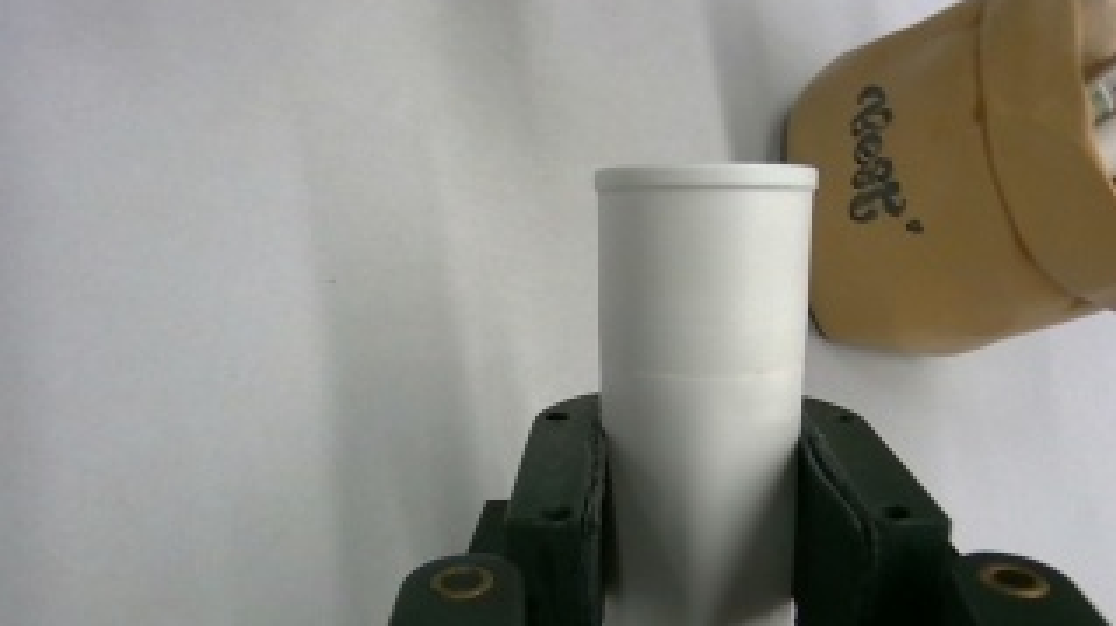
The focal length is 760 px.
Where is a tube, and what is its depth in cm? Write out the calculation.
Pixel: (701, 323)
Edge pixels: (617, 496), (792, 496)
Apparent size = 792 − 617 = 175 px
Real size ≈ 2.0 cm
Depth = focal length × real size / apparent size = 760 × 2.0 / 175 = 8.7 cm
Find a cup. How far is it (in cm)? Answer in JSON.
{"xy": [977, 201], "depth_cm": 15.3}
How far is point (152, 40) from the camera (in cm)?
12.6
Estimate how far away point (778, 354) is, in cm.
8.5
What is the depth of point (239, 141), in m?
0.130
